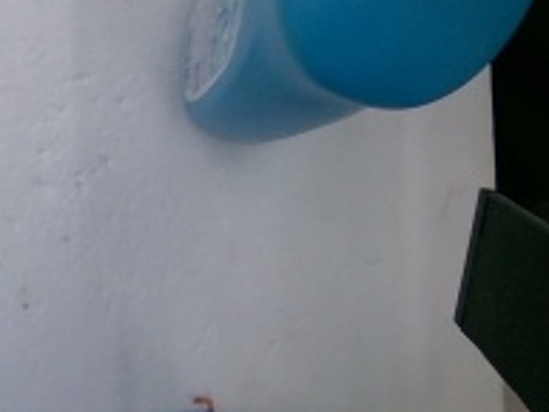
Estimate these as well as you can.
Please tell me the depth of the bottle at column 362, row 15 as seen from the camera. 115 mm.
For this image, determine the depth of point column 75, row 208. 260 mm.
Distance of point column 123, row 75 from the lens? 262 mm.
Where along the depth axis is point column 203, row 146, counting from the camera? 274 mm.
